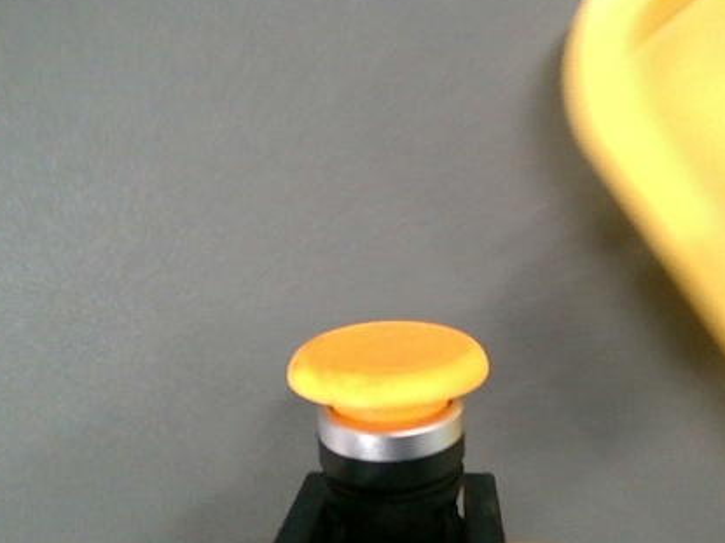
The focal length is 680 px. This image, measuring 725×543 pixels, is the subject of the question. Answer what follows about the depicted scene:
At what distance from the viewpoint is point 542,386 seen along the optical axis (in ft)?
0.740

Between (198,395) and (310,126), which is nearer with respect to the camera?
(310,126)

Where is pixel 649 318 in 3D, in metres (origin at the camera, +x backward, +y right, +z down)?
(-0.217, 0.096, 0.016)

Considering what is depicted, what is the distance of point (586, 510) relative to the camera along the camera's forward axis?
0.234 metres

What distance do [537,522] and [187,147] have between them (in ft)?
0.577

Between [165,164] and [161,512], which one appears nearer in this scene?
[165,164]

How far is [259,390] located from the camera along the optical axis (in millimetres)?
234

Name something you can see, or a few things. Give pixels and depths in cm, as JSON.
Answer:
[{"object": "yellow-capped button", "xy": [386, 369], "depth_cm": 12.6}]

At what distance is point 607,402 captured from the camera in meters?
0.225

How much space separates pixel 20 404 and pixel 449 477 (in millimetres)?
174

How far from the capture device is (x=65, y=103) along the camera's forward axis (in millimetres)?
220

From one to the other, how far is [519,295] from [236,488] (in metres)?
0.120

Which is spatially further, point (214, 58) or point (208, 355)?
point (208, 355)

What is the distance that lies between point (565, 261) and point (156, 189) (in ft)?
0.438

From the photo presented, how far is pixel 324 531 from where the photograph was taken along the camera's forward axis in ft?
0.478

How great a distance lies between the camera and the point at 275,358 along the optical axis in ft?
0.760

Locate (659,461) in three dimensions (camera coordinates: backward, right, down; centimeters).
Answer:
(-22.8, 10.5, 6.7)

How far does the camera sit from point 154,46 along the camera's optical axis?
214mm
